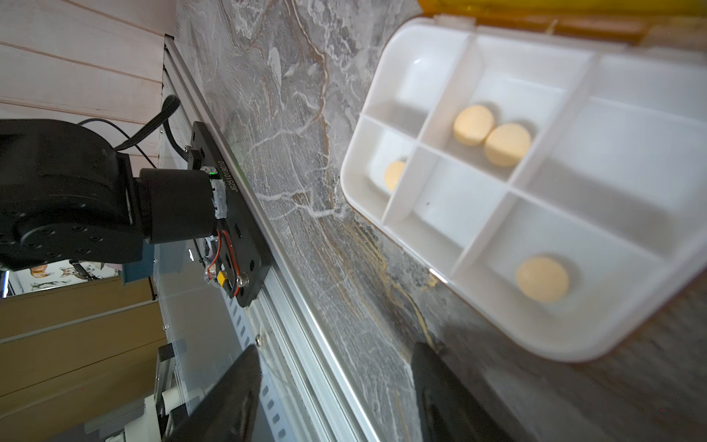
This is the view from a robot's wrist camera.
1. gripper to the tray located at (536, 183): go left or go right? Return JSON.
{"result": "right"}
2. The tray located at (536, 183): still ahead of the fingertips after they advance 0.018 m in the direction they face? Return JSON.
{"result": false}
